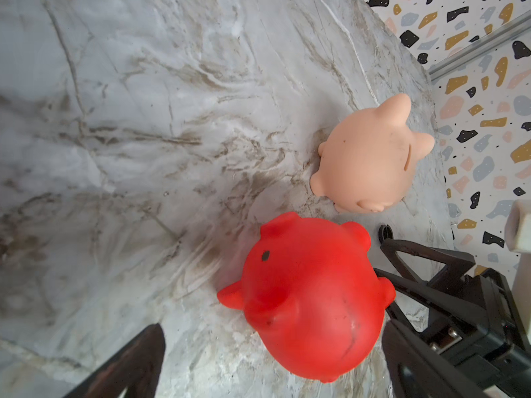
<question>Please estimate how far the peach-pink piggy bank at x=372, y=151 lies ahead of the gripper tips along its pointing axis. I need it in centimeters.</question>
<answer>15.9</answer>
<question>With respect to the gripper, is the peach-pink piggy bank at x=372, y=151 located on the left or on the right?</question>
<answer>right</answer>
